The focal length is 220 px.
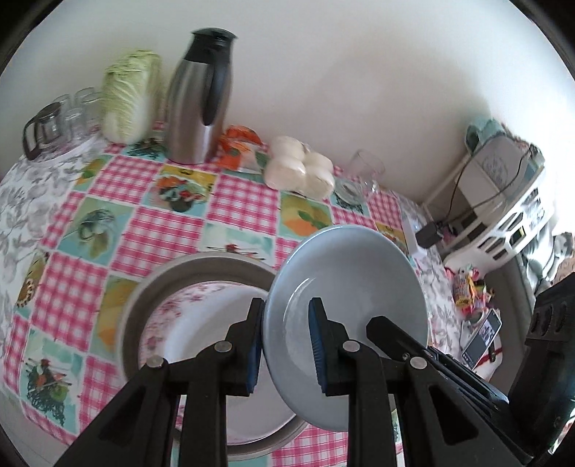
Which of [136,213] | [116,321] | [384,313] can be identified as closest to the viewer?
[384,313]

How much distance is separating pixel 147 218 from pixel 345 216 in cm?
39.6

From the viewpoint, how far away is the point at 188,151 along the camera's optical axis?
1.288ft

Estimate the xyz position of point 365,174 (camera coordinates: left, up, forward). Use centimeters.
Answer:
(-17.1, 13.1, 46.4)

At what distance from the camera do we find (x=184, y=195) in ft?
1.19

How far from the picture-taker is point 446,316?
43.3cm

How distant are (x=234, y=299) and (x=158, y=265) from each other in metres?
0.13

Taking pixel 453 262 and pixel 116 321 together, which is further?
pixel 453 262

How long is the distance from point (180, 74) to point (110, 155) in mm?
230

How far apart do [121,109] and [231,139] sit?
254mm

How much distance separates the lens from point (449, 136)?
0.53 metres

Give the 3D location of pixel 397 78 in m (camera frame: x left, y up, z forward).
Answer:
(-0.285, 0.408, 0.429)

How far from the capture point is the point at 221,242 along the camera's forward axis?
1.103 feet

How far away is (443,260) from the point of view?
0.57m

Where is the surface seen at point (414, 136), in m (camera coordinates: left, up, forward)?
(-0.384, 0.301, 0.557)

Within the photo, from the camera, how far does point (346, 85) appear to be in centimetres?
46.0

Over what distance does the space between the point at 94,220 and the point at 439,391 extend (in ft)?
1.42

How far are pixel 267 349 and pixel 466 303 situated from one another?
2.183 ft

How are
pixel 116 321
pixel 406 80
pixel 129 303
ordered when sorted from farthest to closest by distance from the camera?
pixel 406 80
pixel 116 321
pixel 129 303

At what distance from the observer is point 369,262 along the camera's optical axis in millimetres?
148

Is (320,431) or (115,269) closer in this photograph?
(320,431)

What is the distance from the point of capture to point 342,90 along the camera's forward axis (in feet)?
1.55

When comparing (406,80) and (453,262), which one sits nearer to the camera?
(406,80)
